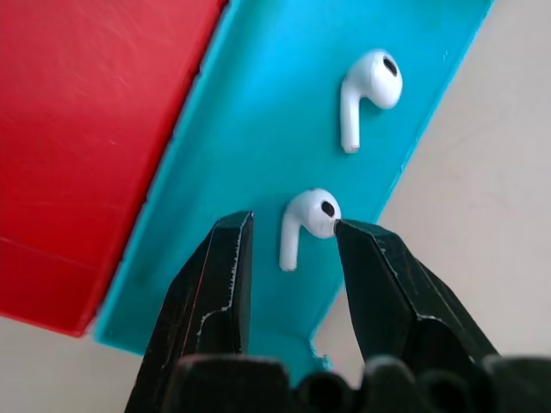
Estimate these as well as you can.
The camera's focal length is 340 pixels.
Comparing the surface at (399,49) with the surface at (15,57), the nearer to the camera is the surface at (15,57).
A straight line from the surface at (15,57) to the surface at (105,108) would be 2.6 cm long.
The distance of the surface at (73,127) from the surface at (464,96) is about 12.8 cm.
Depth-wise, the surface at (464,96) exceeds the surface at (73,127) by 2.2 cm.
